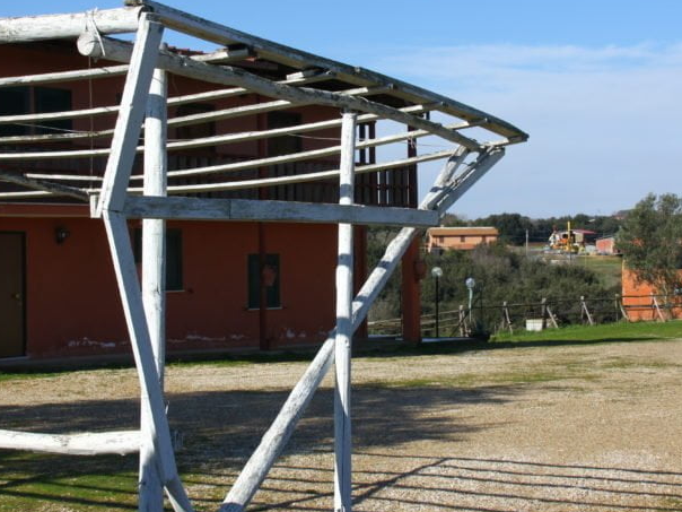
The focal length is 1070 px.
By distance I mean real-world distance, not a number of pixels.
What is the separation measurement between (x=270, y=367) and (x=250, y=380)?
2.21 meters

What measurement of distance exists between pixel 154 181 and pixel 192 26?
0.67m

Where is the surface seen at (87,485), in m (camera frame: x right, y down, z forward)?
(-1.98, 1.79, 8.40)

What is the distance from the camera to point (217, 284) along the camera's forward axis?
21800mm

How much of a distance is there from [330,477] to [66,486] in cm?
210

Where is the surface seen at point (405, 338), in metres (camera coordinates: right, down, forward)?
(1.47, 1.86, 24.10)

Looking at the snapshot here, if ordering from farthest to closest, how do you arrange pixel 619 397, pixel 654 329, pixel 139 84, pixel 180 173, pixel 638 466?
pixel 654 329
pixel 619 397
pixel 638 466
pixel 180 173
pixel 139 84

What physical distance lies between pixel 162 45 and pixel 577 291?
154 feet

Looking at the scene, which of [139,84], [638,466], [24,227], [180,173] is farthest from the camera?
[24,227]

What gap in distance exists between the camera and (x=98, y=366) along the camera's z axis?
61.1 ft

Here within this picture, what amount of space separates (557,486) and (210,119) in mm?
4404

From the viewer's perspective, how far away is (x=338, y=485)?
5582 millimetres

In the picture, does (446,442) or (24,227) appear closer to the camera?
(446,442)

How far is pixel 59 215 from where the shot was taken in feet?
59.8

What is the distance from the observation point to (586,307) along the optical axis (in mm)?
35589

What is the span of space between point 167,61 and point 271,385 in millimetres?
11598

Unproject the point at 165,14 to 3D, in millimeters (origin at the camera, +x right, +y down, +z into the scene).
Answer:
(-702, -966, 4256)

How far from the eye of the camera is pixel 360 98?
5912 mm

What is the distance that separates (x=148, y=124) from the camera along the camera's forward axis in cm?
448

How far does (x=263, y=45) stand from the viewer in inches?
192

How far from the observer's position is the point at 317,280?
23498 millimetres

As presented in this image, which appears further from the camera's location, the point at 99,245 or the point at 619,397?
the point at 99,245

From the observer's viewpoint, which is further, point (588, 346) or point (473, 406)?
point (588, 346)
